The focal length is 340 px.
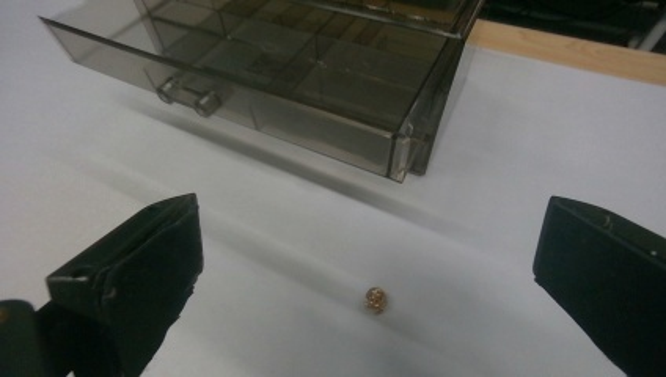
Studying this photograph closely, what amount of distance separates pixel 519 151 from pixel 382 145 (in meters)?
0.167

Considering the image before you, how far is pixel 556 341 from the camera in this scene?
0.582 feet

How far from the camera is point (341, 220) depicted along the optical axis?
22.5 cm

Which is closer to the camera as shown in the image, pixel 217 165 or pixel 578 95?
pixel 217 165

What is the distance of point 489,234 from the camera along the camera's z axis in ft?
0.708

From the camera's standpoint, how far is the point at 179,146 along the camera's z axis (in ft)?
0.880

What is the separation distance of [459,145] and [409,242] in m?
0.096

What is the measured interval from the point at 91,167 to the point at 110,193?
0.116 ft

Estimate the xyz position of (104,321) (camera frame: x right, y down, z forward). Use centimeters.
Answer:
(-3.7, 2.1, 5.5)

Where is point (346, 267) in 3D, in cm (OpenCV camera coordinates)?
(0.9, 4.7, 20.5)

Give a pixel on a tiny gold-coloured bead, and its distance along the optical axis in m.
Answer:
[374,300], 0.185 m

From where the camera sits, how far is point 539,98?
0.290m

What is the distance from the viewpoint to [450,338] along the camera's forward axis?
180 millimetres

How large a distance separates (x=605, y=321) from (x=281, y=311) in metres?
0.153

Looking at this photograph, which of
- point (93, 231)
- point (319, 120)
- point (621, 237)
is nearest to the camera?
point (621, 237)

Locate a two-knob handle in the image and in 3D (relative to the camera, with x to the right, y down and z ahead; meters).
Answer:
(189, 95), at (-0.072, -0.048, 0.172)

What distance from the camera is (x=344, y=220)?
22.5cm

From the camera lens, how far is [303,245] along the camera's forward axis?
0.215 metres

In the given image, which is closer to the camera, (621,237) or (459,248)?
(621,237)
